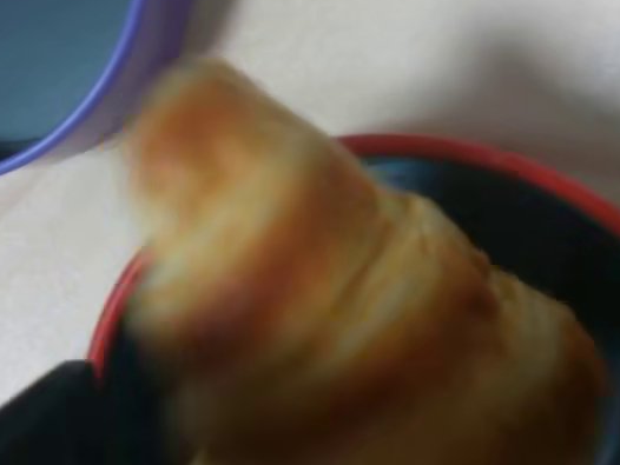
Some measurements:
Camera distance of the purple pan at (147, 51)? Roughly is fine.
Around 0.20 m.
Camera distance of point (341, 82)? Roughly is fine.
Around 0.21 m.
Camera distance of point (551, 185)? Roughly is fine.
Around 0.15 m.
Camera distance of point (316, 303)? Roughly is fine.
Around 0.10 m.
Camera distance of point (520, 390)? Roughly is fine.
Around 0.10 m.
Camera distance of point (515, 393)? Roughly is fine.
Around 0.10 m.
